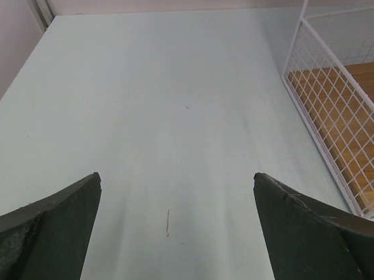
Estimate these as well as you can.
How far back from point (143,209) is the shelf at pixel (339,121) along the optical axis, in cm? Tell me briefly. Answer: Close to 3.9cm.
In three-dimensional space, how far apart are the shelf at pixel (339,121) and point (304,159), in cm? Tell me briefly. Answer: About 5.6cm, straight-line.
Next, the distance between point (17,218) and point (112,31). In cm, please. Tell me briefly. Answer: Estimated: 41.7cm.
